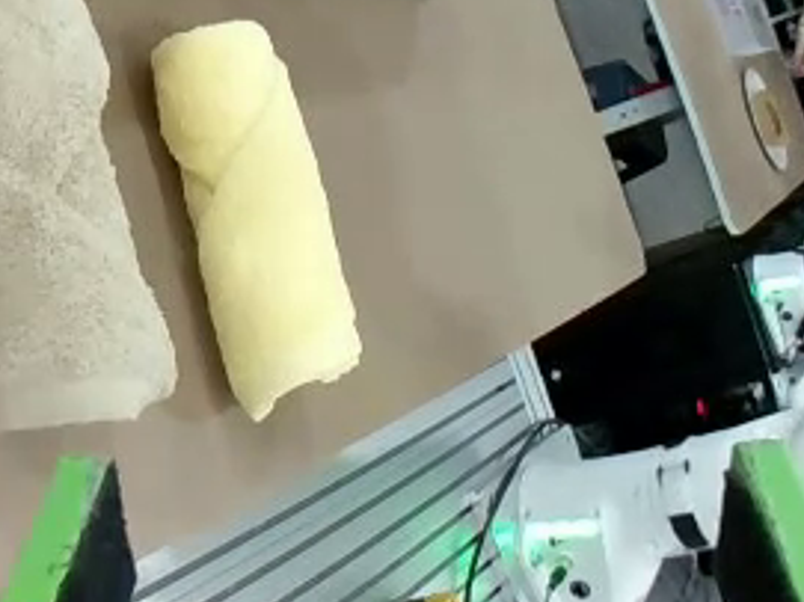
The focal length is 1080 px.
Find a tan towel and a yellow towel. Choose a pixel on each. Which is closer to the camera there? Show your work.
Tan towel: at (60, 321), depth ≈ 42.2 cm
Yellow towel: at (223, 93), depth ≈ 58.6 cm
Comparison: 42.2 < 58.6
Answer: tan towel
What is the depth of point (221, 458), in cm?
57.3
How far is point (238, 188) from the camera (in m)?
0.581
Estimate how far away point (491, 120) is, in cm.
99.0
